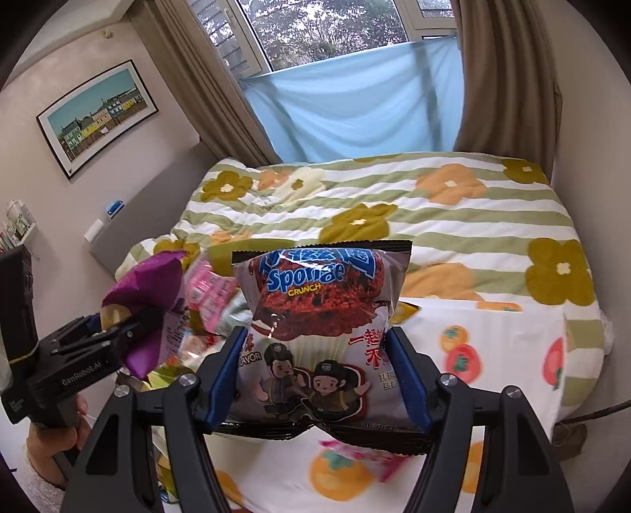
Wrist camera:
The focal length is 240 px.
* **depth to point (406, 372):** 3 inches.
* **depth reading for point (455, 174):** 32 inches.
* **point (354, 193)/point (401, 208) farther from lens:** Point (354, 193).
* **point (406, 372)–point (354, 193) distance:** 38 inches.
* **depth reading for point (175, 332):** 8 inches.
